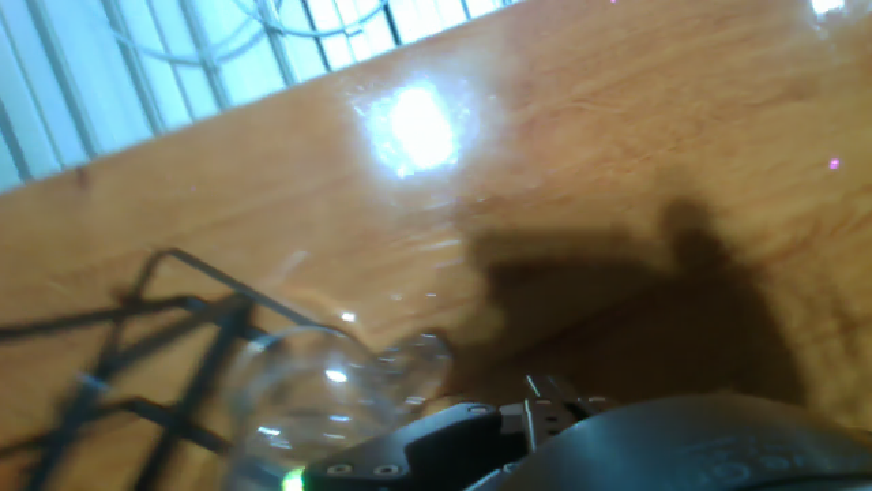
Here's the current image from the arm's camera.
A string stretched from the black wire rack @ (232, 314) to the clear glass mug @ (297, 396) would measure seven centimetres.
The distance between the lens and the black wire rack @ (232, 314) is thirty-nine centimetres.
